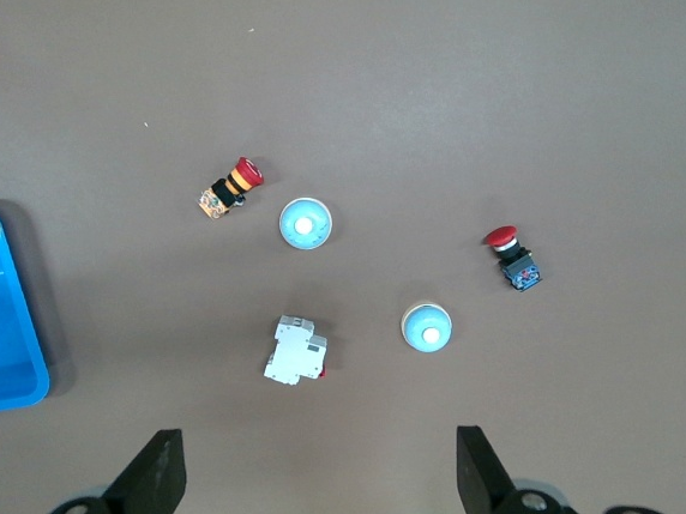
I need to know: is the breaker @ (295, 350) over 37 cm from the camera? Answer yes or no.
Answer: yes
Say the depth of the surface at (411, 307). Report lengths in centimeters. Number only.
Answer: 60.3
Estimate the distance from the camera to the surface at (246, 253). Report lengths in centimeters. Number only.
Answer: 58.9
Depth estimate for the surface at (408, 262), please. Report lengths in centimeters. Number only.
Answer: 59.2
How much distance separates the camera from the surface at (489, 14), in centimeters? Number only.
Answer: 53.7
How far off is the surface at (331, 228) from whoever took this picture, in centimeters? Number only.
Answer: 58.3
